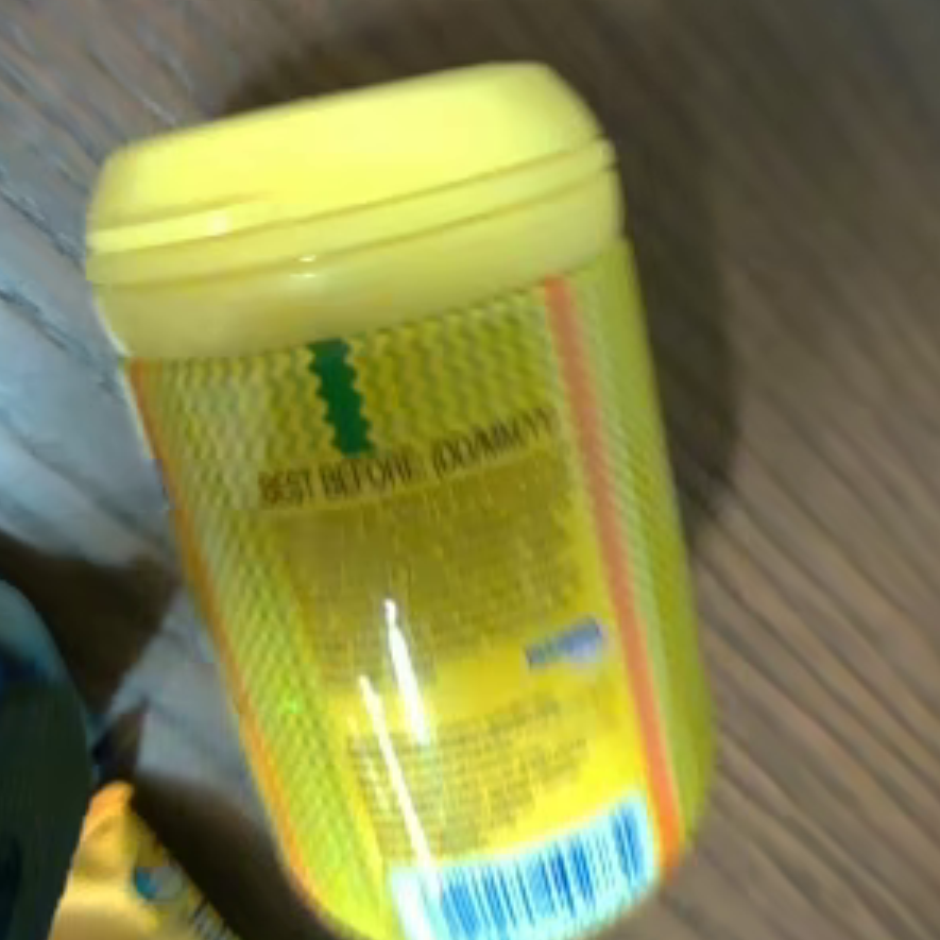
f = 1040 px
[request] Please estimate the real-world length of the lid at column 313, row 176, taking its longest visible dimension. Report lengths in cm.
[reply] 4.9
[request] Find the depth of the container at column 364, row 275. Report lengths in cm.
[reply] 9.1
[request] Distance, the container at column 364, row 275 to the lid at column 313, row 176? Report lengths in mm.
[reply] 10
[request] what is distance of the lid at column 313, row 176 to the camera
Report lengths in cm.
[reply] 9.1
